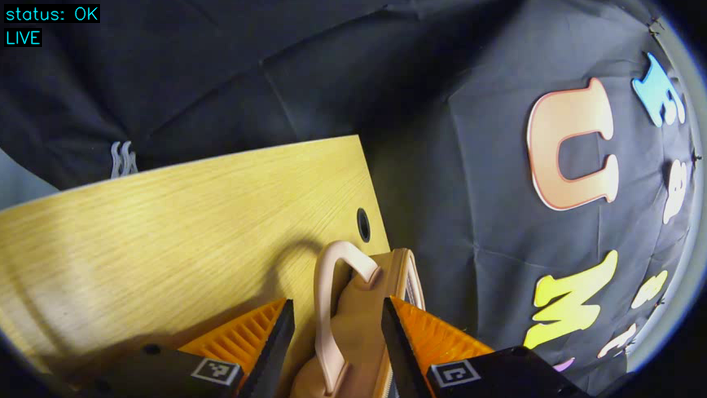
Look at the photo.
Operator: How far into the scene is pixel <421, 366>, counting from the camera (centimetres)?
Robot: 7.3
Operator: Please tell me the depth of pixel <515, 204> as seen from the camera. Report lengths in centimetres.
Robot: 41.3
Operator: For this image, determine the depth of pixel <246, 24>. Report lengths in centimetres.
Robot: 25.7
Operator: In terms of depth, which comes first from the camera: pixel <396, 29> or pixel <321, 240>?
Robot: pixel <321, 240>
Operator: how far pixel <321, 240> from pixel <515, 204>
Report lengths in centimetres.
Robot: 38.2
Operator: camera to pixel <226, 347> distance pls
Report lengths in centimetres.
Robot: 7.7
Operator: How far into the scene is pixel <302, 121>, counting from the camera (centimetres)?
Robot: 45.1
